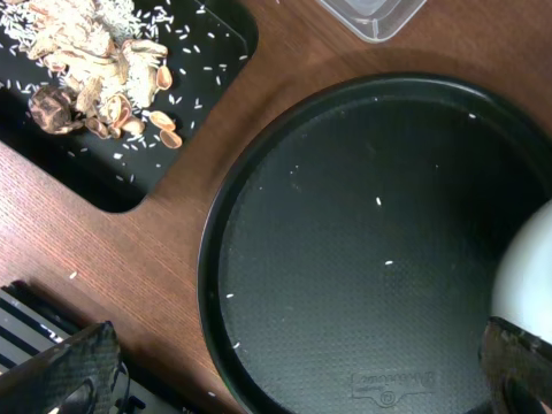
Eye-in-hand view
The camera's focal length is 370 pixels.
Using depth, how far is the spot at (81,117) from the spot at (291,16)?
7.7 inches.

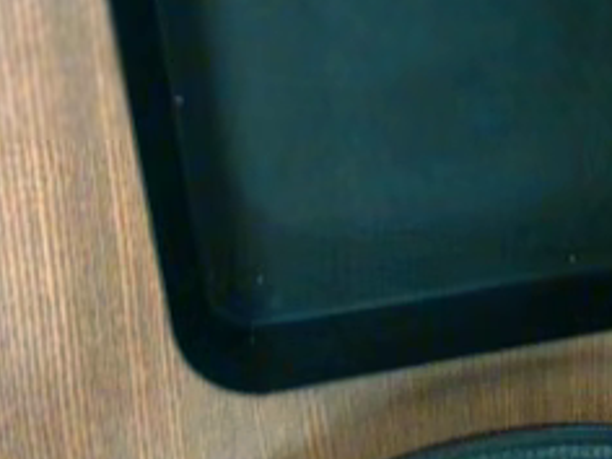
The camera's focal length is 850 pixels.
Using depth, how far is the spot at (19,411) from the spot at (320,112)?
5.6 inches.

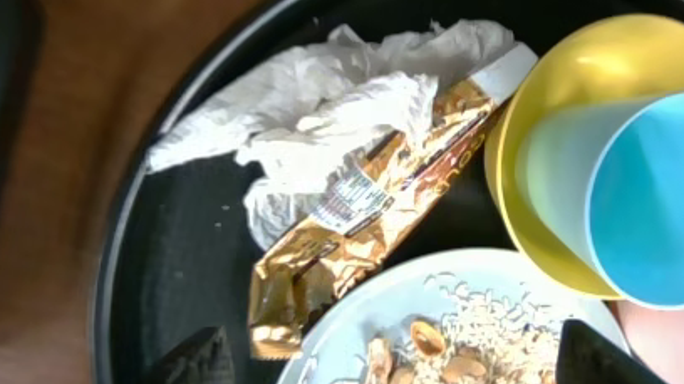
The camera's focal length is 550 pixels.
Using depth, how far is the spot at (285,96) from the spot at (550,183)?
4.2 inches.

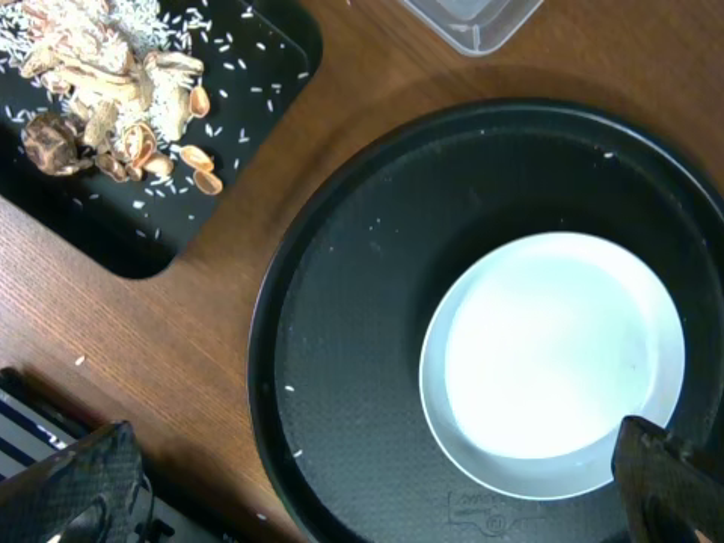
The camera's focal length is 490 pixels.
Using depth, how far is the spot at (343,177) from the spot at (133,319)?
6.6 inches.

